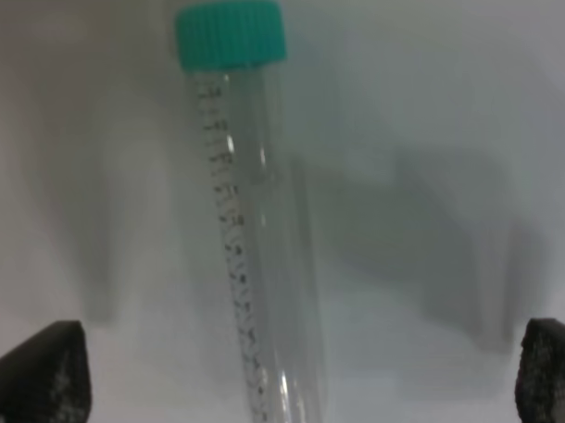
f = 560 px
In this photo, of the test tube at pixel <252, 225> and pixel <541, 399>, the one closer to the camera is pixel <541, 399>.
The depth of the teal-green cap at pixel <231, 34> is 4.6 in.
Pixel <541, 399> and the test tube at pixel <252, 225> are 2.8 in apart.
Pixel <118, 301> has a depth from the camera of 5.5 in.
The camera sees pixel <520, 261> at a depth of 5.4 in.
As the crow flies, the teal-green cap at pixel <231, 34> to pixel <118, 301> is 2.8 in.
